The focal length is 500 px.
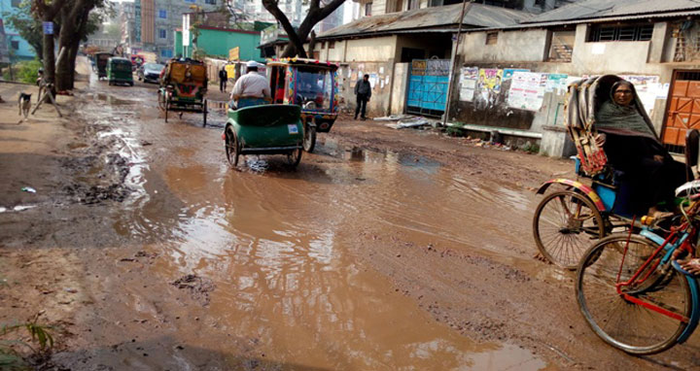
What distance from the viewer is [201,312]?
3689 millimetres

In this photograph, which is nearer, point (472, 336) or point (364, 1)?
point (472, 336)

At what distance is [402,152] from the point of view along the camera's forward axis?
1254 cm

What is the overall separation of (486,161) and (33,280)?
10053 millimetres

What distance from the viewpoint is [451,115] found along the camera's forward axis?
1881cm

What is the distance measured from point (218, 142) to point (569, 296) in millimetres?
9418

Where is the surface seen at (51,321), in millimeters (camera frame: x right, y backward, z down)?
(-1984, -3344, 906)

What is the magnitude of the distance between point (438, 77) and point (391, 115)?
3.19 m

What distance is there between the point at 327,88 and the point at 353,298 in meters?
8.58

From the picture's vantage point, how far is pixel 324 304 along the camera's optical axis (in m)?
3.97

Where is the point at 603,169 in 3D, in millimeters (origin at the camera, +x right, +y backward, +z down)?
(2297, -4570, -146)

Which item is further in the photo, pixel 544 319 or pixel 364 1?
pixel 364 1

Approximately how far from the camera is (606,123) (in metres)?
4.95

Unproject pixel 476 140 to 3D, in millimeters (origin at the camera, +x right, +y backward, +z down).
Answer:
(4045, -16062, -1441)

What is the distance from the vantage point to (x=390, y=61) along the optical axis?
22812mm

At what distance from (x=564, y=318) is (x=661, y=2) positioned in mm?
13215

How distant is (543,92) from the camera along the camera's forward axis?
15016mm

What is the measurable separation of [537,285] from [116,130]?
11.4 m

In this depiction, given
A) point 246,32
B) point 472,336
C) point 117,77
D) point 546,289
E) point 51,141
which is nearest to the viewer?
point 472,336

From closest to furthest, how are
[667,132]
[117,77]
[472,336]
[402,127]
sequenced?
[472,336] → [667,132] → [402,127] → [117,77]

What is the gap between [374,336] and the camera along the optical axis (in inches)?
138

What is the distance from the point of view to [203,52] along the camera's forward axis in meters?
47.8

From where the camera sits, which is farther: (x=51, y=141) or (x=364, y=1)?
(x=364, y=1)
